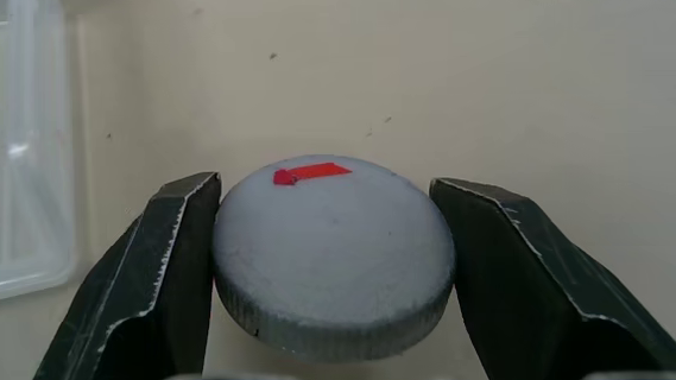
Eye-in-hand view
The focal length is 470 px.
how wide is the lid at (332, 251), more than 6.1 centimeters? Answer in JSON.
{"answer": false}
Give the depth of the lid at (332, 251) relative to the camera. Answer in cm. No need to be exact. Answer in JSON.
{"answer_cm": 8}
